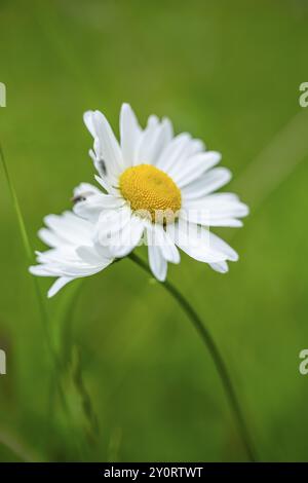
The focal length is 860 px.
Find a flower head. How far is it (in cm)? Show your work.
Pixel: (142, 202)
Edges: (31, 268), (228, 170)
Apparent span = sqrt((228 - 31)^2 + (268 - 170)^2) = 220 px
True span: about 4.9 cm
Depth = focal length * true span / apparent span = 860 * 4.9 / 220 = 19.2 cm
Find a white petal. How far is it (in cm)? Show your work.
Pixel: (128, 135)
Edges: (127, 104), (129, 165)
Apparent span = sqrt((129 - 127)^2 + (165 - 104)^2) = 61 px
True span: about 1.4 cm
Depth = focal length * true span / apparent span = 860 * 1.4 / 61 = 19.7 cm
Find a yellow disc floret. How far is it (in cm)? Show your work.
Pixel: (151, 192)
Edges: (124, 171), (176, 213)
Apparent span = sqrt((176 - 124)^2 + (213 - 171)^2) = 67 px
True span: about 1.5 cm
Depth = focal length * true span / apparent span = 860 * 1.5 / 67 = 19.3 cm
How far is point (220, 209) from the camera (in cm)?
19.8
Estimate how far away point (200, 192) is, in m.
0.205
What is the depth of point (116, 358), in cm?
26.4
